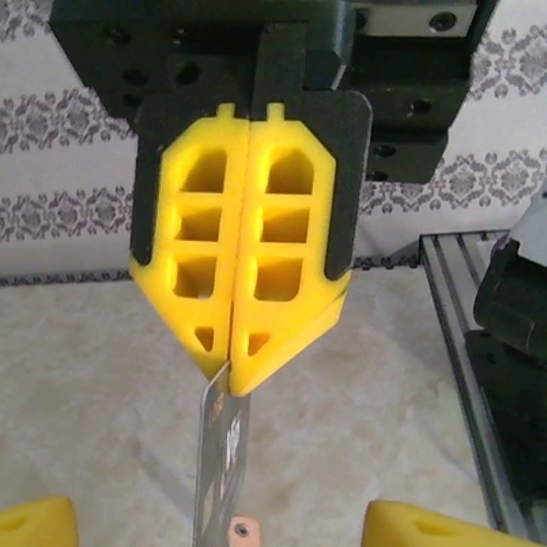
What's the move from fingertips to the grey credit card located at 222,411, per gripper axis (meters)?
Answer:
In the end effector's own frame, reaching the grey credit card located at 222,411 takes a move of 0.001m to the right, 0.000m up and 0.035m forward.
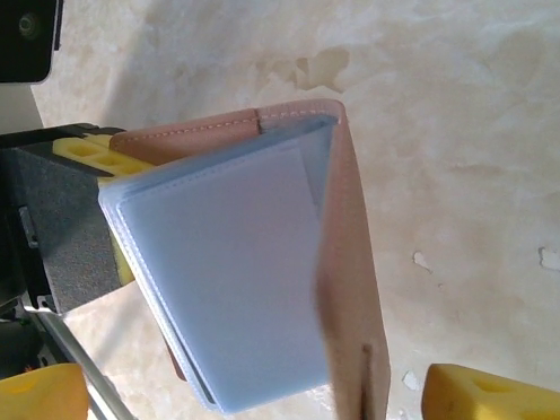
What's the move from fingertips to the card holder located at 244,237, per gripper axis (meters)?
Answer:
In the end effector's own frame, reaching the card holder located at 244,237 takes a move of 0.003m to the left, 0.022m up and 0.026m forward.
